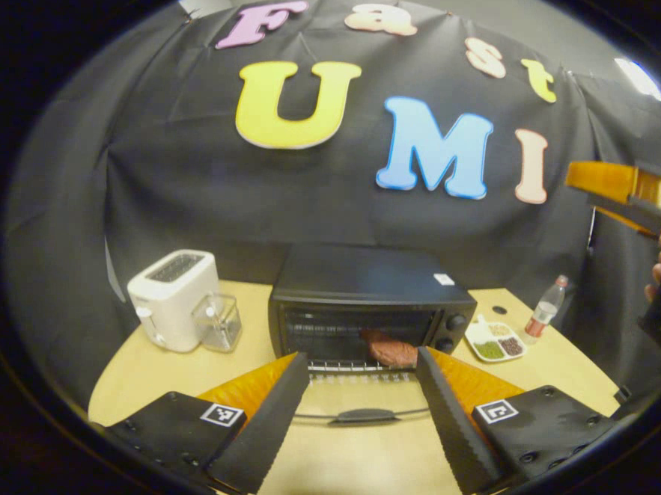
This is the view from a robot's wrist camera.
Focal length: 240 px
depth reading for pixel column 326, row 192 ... 0.628 meters.
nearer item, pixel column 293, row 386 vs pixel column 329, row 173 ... Pixel column 293, row 386.
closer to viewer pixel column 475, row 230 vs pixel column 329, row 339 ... Pixel column 329, row 339.
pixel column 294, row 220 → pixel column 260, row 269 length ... 0.205 meters.
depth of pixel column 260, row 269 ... 0.711 meters.
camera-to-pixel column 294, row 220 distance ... 0.655 meters.
